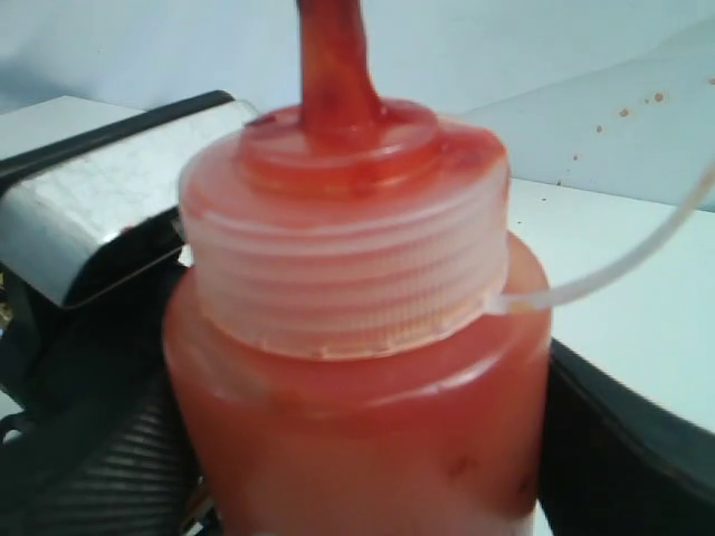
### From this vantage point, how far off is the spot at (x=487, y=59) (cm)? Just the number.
51.8

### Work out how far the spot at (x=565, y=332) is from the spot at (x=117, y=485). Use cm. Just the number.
33.0

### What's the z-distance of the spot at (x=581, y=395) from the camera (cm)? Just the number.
8.7

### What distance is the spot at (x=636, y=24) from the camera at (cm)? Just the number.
42.1

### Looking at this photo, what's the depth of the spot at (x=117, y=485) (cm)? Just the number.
7.9

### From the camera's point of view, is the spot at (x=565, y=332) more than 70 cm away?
No.

